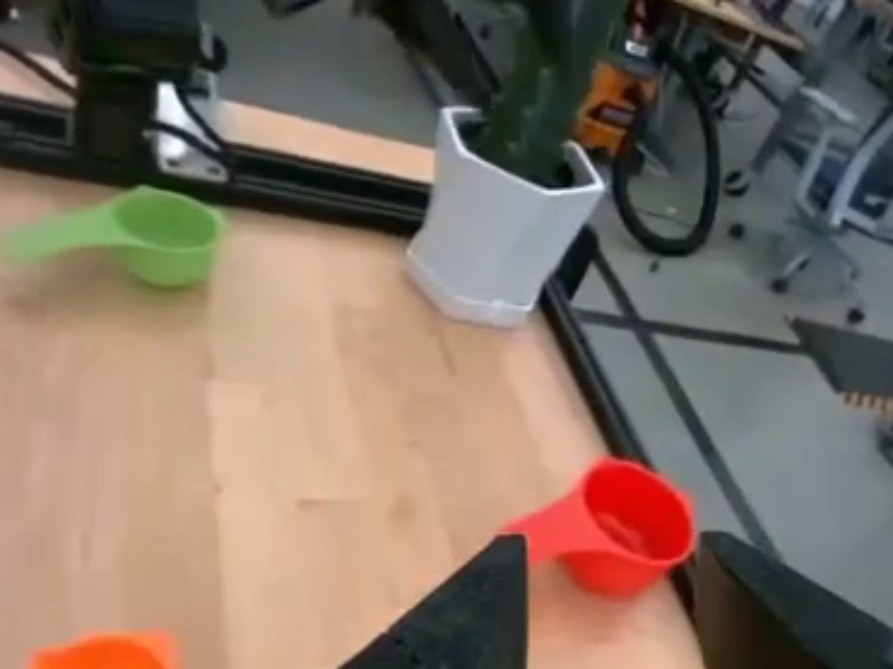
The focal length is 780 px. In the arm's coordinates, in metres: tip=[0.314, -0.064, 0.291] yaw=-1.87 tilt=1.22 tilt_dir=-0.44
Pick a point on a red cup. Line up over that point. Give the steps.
Red cup: pixel (651, 521)
Where the gripper would land: below the image
Gap right in the image ≈ 0.182 m
Gap up in the image ≈ 0.291 m
Image right, in the arm's axes = (cos(yaw), sin(yaw)) = (cos(-1.87), sin(-1.87)) = (-0.295, -0.956)
Image up, in the arm's axes = (-sin(yaw), cos(yaw)) = (0.956, -0.295)
Move = gap right × image right + gap up × image up = 0.182 × (-0.295, -0.956) + 0.291 × (0.956, -0.295) = (0.225, -0.260) m
Target = tip + move = (0.314, -0.064) + (0.225, -0.260) = (0.539, -0.324) m
Length of the move = √(0.225² + (-0.260)²) = 0.344 m
Lined up already (within 0.02 m)? 0.344 ≥ 0.02, so no
